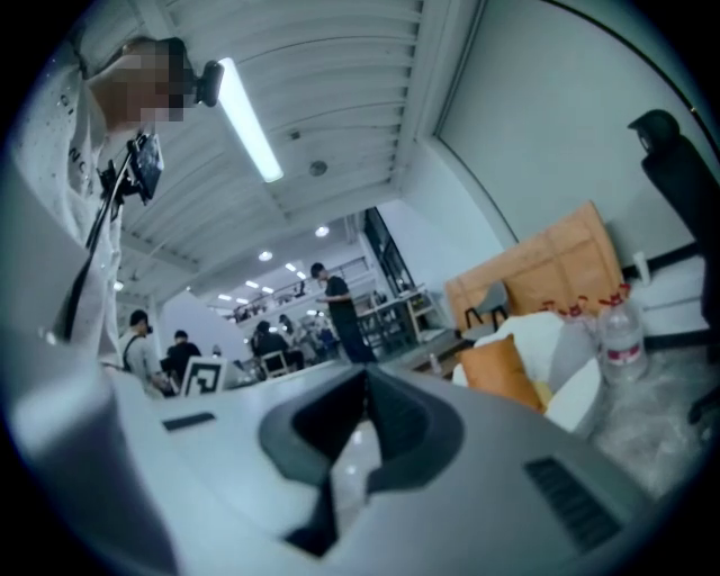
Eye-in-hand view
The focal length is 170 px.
Judging by depth only, is the spot at pixel 506,172 nearer to the viewer than the spot at pixel 468,222? yes
Judging by depth only, is the spot at pixel 473,248 nearer to the viewer than the spot at pixel 285,368? yes
Judging by depth only, is the spot at pixel 433,297 nearer to the viewer than the spot at pixel 447,262? no
Checking: how far is the spot at pixel 435,344 from my camera right now in feet? 7.1
Q: distance between the spot at pixel 433,297 and the spot at pixel 468,222 in feet? 5.5
